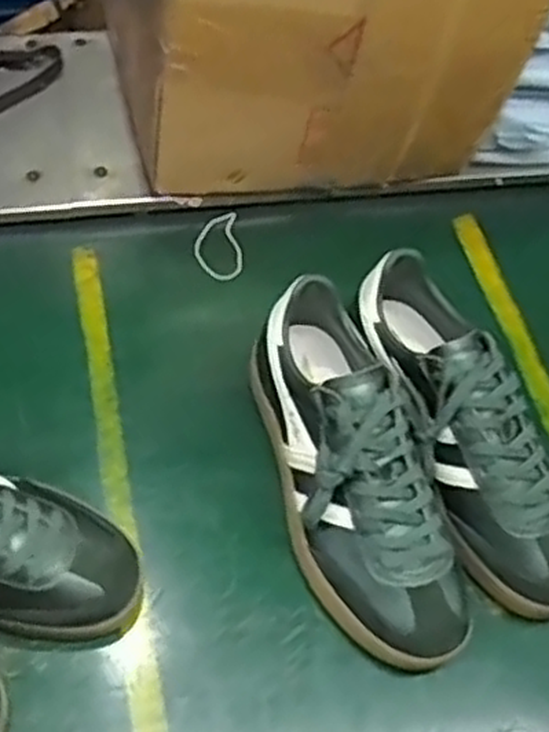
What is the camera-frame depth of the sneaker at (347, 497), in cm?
57.7
